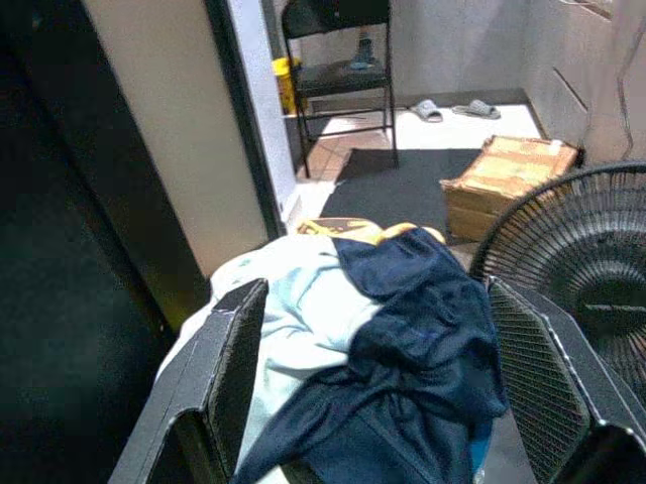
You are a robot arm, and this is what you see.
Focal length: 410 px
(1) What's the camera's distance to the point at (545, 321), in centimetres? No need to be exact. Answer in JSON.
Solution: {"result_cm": 8}
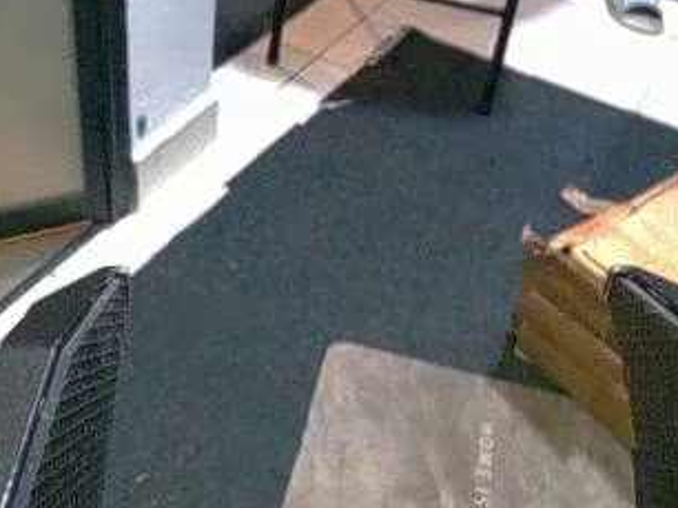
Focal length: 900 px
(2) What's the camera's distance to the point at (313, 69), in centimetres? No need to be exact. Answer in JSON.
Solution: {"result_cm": 154}
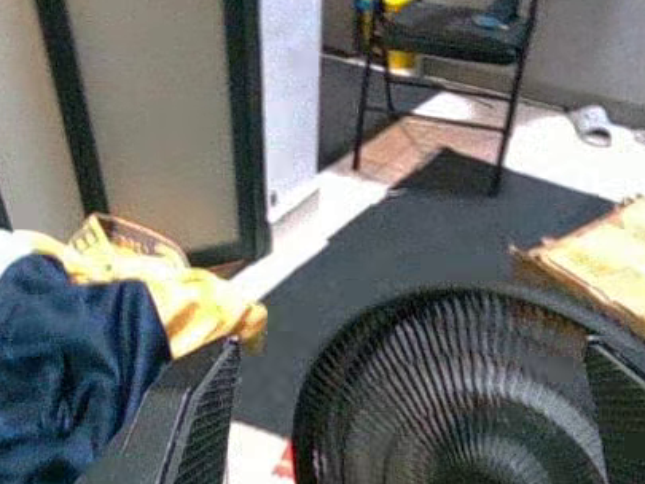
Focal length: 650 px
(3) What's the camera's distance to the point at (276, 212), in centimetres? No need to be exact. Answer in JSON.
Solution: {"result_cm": 141}
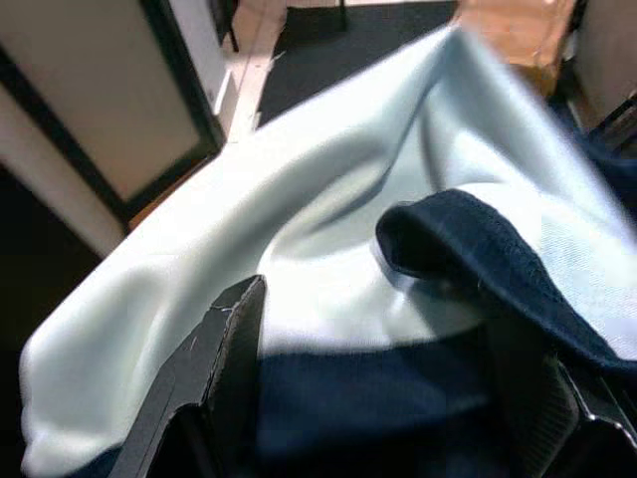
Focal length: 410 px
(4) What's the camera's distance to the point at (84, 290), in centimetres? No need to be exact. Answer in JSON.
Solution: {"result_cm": 10}
